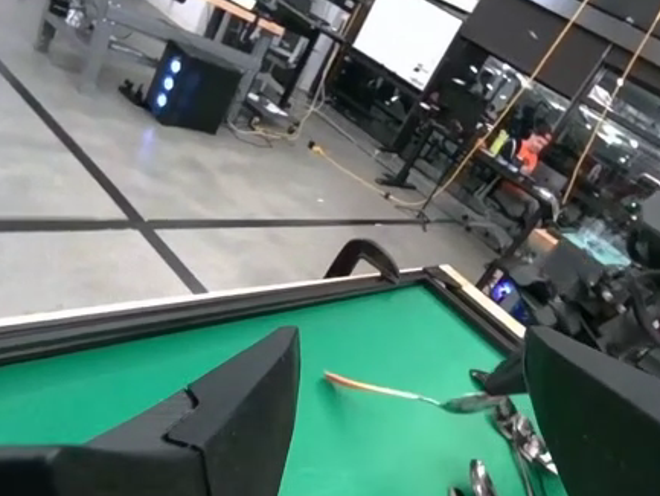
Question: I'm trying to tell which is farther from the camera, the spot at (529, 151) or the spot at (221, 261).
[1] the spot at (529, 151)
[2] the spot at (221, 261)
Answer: [1] the spot at (529, 151)

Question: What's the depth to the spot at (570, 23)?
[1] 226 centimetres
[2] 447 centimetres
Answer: [2] 447 centimetres

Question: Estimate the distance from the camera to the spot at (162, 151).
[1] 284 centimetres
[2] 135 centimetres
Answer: [1] 284 centimetres

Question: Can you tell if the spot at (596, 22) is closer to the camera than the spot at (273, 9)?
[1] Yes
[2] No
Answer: [2] No

